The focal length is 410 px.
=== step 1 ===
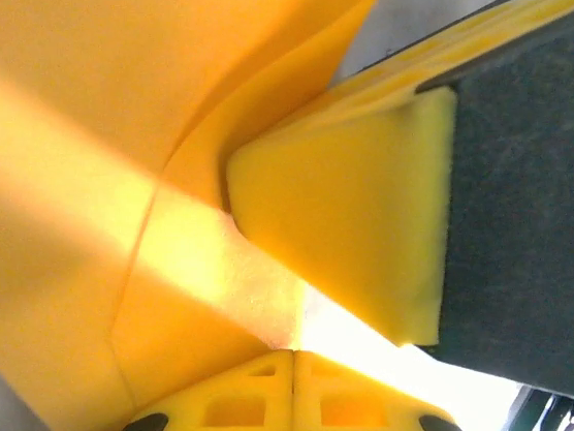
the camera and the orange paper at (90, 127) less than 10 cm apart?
Yes.

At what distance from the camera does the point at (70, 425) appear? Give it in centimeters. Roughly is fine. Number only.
6

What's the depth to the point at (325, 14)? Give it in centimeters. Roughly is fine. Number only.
8

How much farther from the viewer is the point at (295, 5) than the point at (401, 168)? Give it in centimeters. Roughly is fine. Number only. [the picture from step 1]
3

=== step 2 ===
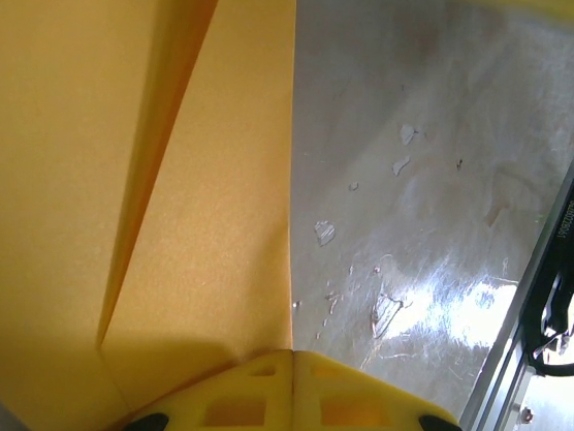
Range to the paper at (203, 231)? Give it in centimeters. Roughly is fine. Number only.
7

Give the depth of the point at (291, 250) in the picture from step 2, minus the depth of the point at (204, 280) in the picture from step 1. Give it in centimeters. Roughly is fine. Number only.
2

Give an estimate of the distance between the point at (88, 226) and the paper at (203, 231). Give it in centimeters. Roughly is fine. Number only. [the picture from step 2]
2

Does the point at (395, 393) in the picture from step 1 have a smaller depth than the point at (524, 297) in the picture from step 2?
Yes.

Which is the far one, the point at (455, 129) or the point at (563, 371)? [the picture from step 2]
point at (563, 371)

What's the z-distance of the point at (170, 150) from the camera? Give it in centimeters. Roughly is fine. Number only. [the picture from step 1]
6

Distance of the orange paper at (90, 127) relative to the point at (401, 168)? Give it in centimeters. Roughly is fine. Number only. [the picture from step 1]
4

